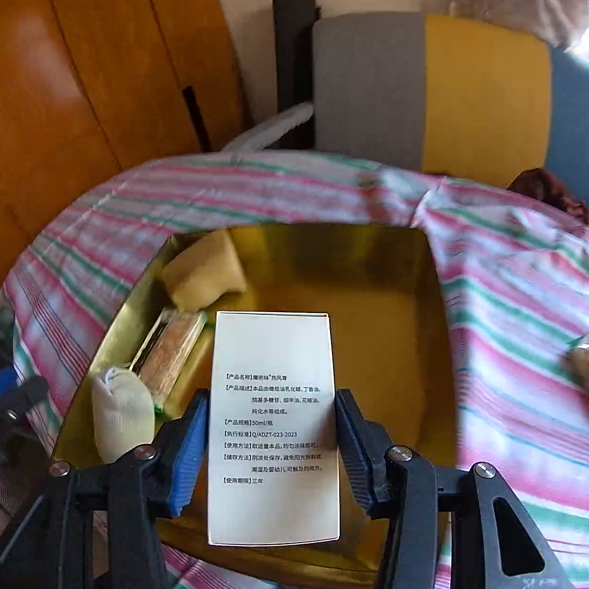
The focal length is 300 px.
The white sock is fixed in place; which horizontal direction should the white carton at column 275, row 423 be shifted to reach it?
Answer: Left
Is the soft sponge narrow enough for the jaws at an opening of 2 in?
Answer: No
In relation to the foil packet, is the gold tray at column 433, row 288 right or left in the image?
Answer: Right
